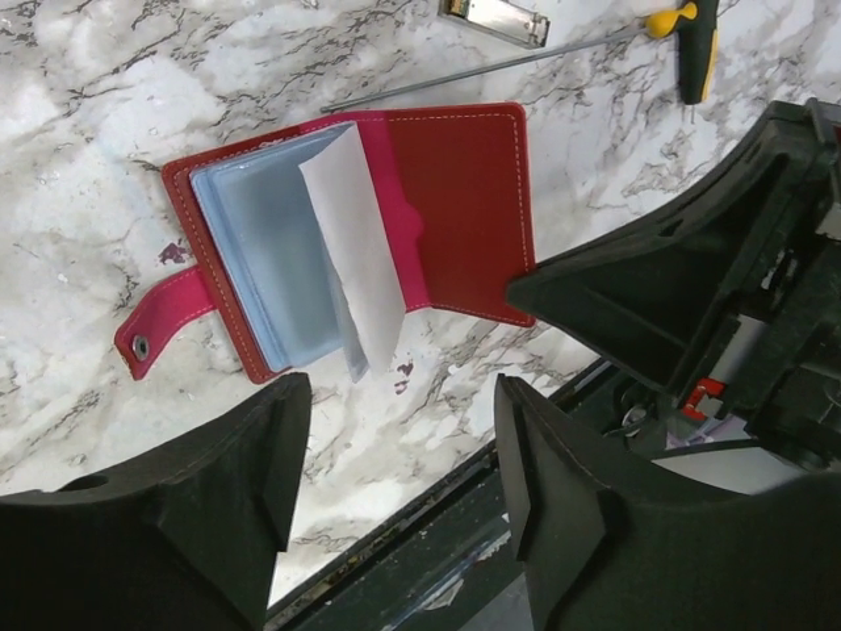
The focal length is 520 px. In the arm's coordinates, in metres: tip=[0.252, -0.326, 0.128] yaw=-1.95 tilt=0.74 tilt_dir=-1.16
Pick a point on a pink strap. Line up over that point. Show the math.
Pink strap: pixel (179, 299)
Spot straight below the gripper: (288, 294)
Offset right in the image ≈ -0.043 m
Offset up in the image ≈ 0.005 m
Image right, in the arm's axes = (cos(yaw), sin(yaw)) = (cos(-1.95), sin(-1.95)) = (-0.370, -0.929)
Image up, in the arm's axes = (-sin(yaw), cos(yaw)) = (0.929, -0.370)
Move = offset right × image right + offset up × image up = -0.043 × (-0.370, -0.929) + 0.005 × (0.929, -0.370) = (0.021, 0.038) m
Target = tip + move = (0.252, -0.326) + (0.021, 0.038) = (0.273, -0.288) m
Length of the move = √(0.021² + 0.038²) = 0.043 m
Lined up before moving (within 0.02 m)? 0.043 ≥ 0.02, so no
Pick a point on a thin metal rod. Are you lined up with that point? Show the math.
Thin metal rod: pixel (626, 33)
Spot straight below the gripper: (288, 294)
Offset right in the image ≈ 0.204 m
Offset up in the image ≈ 0.118 m
Image right, in the arm's axes = (cos(yaw), sin(yaw)) = (cos(-1.95), sin(-1.95)) = (-0.370, -0.929)
Image up, in the arm's axes = (-sin(yaw), cos(yaw)) = (0.929, -0.370)
Move = offset right × image right + offset up × image up = 0.204 × (-0.370, -0.929) + 0.118 × (0.929, -0.370) = (0.034, -0.233) m
Target = tip + move = (0.252, -0.326) + (0.034, -0.233) = (0.286, -0.559) m
Length of the move = √(0.034² + (-0.233)²) = 0.235 m
Lined up (within 0.02 m)? 0.235 ≥ 0.02, so no
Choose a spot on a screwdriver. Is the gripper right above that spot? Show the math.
Screwdriver: pixel (693, 20)
Spot straight below the gripper: (288, 294)
Offset right in the image ≈ 0.253 m
Offset up in the image ≈ 0.128 m
Image right, in the arm's axes = (cos(yaw), sin(yaw)) = (cos(-1.95), sin(-1.95)) = (-0.370, -0.929)
Image up, in the arm's axes = (-sin(yaw), cos(yaw)) = (0.929, -0.370)
Move = offset right × image right + offset up × image up = 0.253 × (-0.370, -0.929) + 0.128 × (0.929, -0.370) = (0.025, -0.282) m
Target = tip + move = (0.252, -0.326) + (0.025, -0.282) = (0.277, -0.608) m
Length of the move = √(0.025² + (-0.282)²) = 0.283 m
Lined up (within 0.02 m)? 0.283 ≥ 0.02, so no
